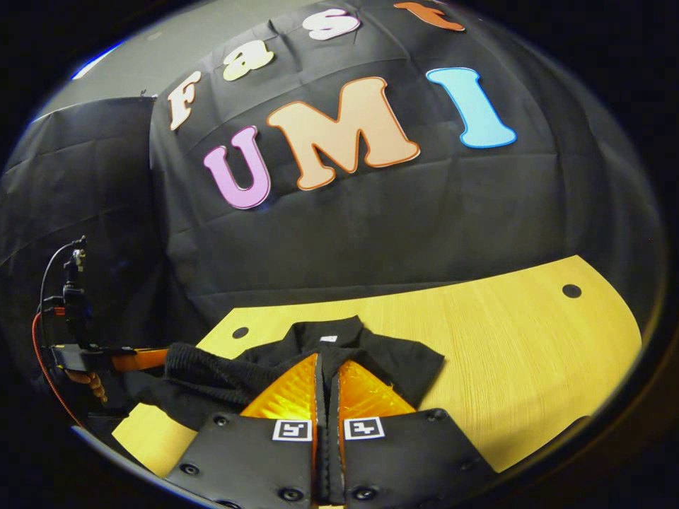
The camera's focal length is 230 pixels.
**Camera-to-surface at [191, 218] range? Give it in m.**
The surface at [191, 218] sits about 0.858 m away.

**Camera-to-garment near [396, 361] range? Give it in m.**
The garment near [396, 361] sits about 0.336 m away.

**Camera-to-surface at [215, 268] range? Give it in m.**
The surface at [215, 268] sits about 0.906 m away.

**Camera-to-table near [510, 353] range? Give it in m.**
The table near [510, 353] sits about 0.269 m away.

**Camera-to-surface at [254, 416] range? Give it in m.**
The surface at [254, 416] sits about 0.067 m away.

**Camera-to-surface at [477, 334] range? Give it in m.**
The surface at [477, 334] sits about 0.344 m away.

